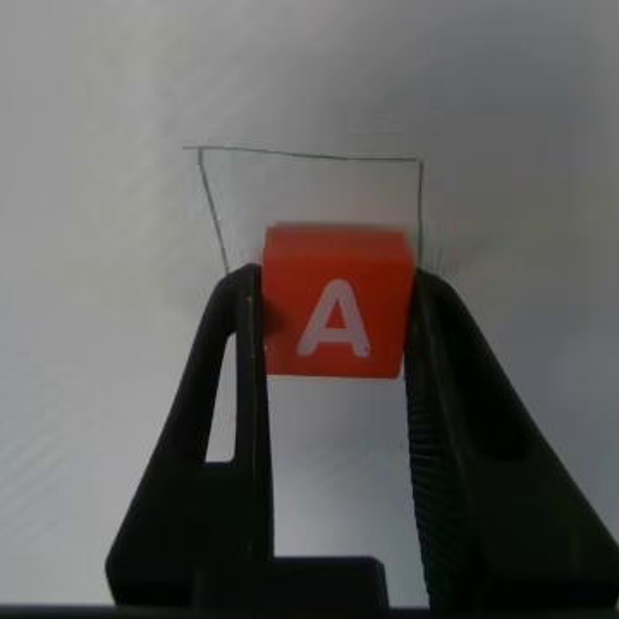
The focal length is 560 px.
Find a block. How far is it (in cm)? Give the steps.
Position in the image: (336, 267)
Endpoints: (263, 298), (408, 303)
Apparent size = √((408 − 263)² + (303 − 298)²) = 145 px
True size ≈ 2.9 cm
Distance from the camera = focal length × true size / apparent size = 560 × 2.9 / 145 = 11.2 cm
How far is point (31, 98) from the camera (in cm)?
12.0
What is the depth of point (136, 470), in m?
0.158
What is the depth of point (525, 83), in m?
0.112
